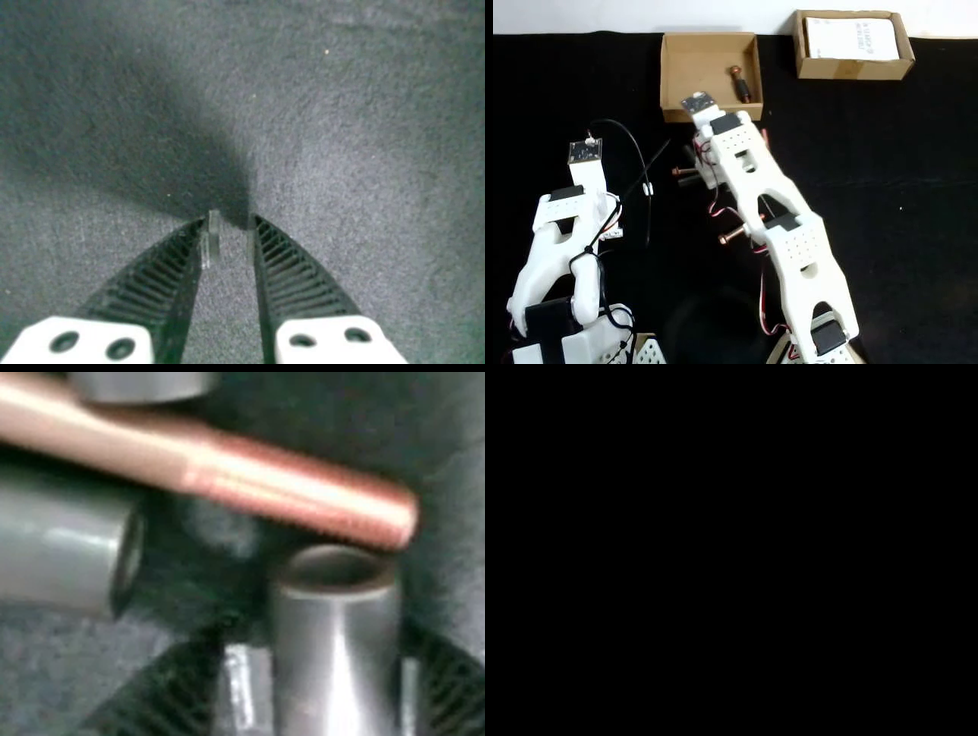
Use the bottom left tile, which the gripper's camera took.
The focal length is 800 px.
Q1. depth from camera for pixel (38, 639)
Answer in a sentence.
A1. From where the picture was taken, pixel (38, 639) is about 5.8 in away.

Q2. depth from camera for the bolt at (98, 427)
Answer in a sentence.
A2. From where the picture was taken, the bolt at (98, 427) is about 4.8 in away.

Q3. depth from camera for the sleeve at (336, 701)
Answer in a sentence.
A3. From where the picture was taken, the sleeve at (336, 701) is about 4.7 in away.

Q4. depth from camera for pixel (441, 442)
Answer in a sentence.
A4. From where the picture was taken, pixel (441, 442) is about 5.0 in away.

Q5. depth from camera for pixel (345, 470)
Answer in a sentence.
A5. From where the picture was taken, pixel (345, 470) is about 5.0 in away.

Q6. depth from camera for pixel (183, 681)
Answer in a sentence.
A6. From where the picture was taken, pixel (183, 681) is about 4.4 in away.

